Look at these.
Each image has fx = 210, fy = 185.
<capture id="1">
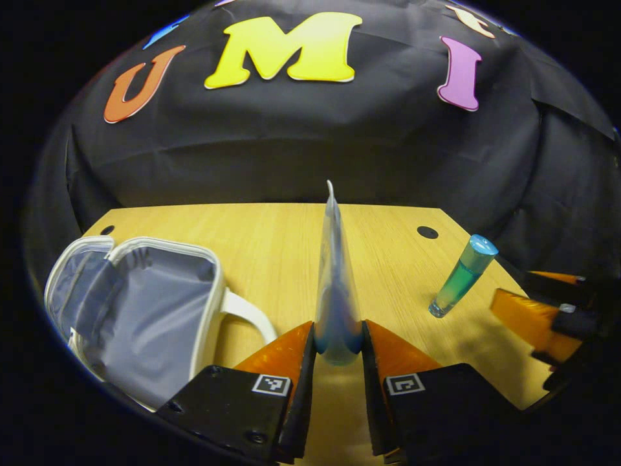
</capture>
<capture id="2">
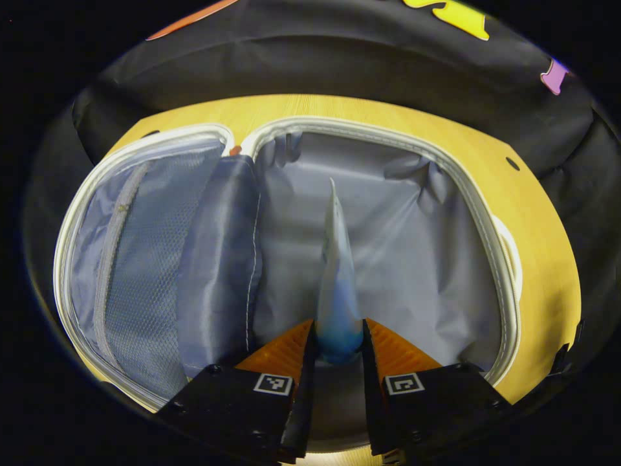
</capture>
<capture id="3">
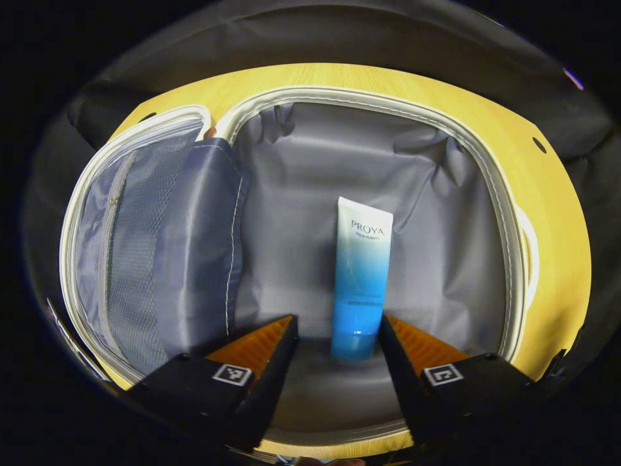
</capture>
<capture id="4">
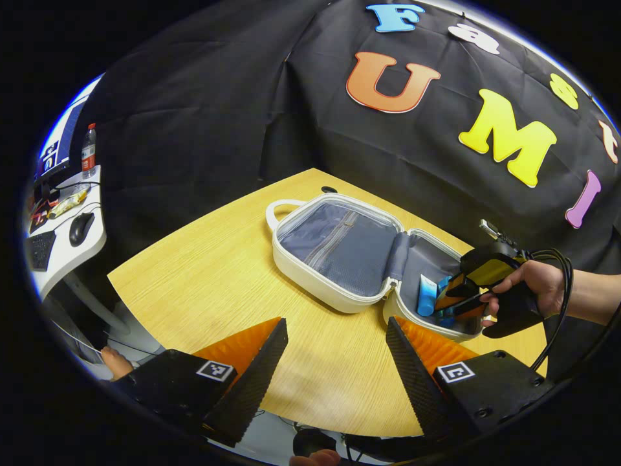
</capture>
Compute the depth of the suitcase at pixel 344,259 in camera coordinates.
Approx. 31.8 cm

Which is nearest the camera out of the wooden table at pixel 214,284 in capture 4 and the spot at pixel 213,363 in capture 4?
The spot at pixel 213,363 in capture 4

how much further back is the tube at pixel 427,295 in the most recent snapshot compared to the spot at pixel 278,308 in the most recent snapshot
Approx. 6.1 cm

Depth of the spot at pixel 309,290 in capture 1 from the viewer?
Approx. 28.3 cm

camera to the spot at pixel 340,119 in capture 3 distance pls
Approx. 15.1 cm

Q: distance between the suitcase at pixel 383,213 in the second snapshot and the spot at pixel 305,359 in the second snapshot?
Approx. 16.6 cm

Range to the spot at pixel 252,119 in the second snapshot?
Approx. 29.1 cm

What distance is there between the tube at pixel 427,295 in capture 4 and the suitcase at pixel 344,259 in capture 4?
Approx. 19.0 cm

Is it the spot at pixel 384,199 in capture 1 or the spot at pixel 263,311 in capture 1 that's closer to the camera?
The spot at pixel 263,311 in capture 1

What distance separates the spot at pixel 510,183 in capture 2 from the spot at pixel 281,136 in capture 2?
Approx. 46.3 cm

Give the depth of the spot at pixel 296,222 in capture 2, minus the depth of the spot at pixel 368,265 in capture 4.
-13.2 cm

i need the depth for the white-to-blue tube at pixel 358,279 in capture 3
Approx. 13.1 cm

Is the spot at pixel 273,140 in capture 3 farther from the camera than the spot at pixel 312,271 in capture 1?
No

